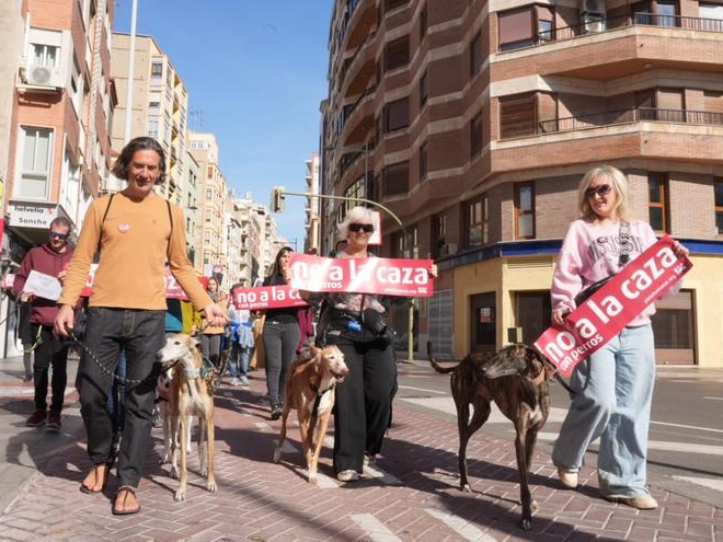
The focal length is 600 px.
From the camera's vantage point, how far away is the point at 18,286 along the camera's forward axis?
641 cm

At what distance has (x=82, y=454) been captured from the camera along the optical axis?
17.2ft

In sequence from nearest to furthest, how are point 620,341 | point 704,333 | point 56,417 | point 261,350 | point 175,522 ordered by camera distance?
point 175,522 < point 620,341 < point 56,417 < point 261,350 < point 704,333

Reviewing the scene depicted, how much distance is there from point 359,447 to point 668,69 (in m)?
25.0

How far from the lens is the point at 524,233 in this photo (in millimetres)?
25103

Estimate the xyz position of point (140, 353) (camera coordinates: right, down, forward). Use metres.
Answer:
(-1.50, 0.56, 4.03)

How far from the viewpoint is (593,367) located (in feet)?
13.7

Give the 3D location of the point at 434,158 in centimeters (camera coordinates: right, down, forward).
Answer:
(353, -549, 2947)

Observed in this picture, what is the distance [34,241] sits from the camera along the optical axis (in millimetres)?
22276

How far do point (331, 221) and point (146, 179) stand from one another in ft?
180

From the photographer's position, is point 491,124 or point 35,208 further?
point 491,124

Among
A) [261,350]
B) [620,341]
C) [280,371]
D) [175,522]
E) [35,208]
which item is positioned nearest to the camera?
[175,522]

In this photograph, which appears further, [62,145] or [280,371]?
[62,145]

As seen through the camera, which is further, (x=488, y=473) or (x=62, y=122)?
(x=62, y=122)

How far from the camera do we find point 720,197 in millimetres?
24837

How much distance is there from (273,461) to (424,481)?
1.41 meters

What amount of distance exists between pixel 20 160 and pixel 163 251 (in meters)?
19.6

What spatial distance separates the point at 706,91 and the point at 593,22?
5407 mm

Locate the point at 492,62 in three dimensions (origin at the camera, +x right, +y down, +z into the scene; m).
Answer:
(5.44, -8.67, 25.33)

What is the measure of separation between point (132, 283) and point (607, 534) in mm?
3299

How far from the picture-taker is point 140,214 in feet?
13.5

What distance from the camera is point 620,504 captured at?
163 inches

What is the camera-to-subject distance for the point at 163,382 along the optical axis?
5.03 m
